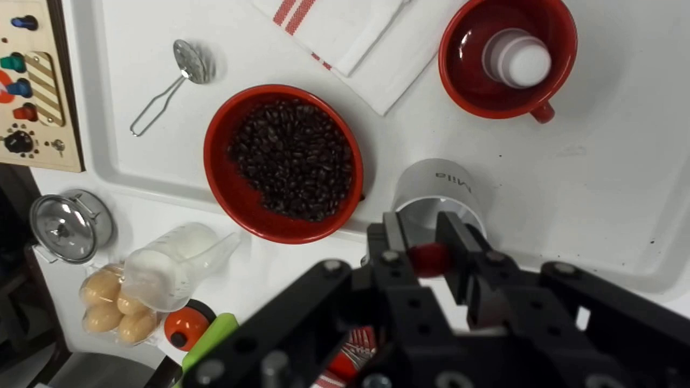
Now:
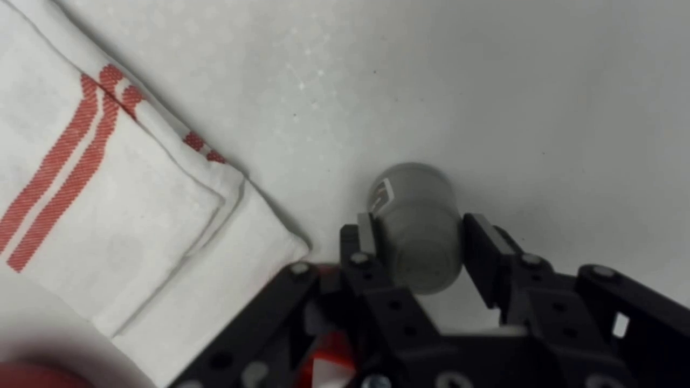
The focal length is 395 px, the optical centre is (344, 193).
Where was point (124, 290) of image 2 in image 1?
[357, 39]
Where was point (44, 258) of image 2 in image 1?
[308, 23]
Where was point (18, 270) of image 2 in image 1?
[291, 33]
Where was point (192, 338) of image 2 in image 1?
[399, 71]
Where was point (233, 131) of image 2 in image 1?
out of view
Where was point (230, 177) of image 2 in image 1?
out of view
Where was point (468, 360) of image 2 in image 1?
on the gripper
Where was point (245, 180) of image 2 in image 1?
out of view
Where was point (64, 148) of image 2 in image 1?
out of view
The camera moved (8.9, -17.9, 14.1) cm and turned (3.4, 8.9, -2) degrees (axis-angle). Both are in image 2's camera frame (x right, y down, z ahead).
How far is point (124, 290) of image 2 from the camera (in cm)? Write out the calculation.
In image 1: (357, 39)
Lens distortion: small
Without the rotation = (357, 39) rotated by (-3.4, -8.9, 2) degrees = (301, 64)
Parallax in y = 64 − 290 = -226 px
Pixels from centre = 64 − 193 = -129 px
Depth = (focal length × move down − pixels from centre × move ahead) ÷ parallax = (395 × (-17.9) − (-129) × 14.1) ÷ (-226) = (-7070.5 − (-1818.9)) ÷ (-226) = -5251.6 ÷ (-226) = 23.2 cm
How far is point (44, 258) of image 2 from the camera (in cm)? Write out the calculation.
In image 1: (308, 23)
Lens distortion: small
Without the rotation = (308, 23) rotated by (-3.4, -8.9, 2) degrees = (252, 44)
Parallax in y = 44 − 258 = -214 px
Pixels from centre = 44 − 193 = -149 px
Depth = (focal length × move down − pixels from centre × move ahead) ÷ parallax = (395 × (-17.9) − (-149) × 14.1) ÷ (-214) = (-7070.5 − (-2100.9)) ÷ (-214) = -4969.6 ÷ (-214) = 23.2 cm
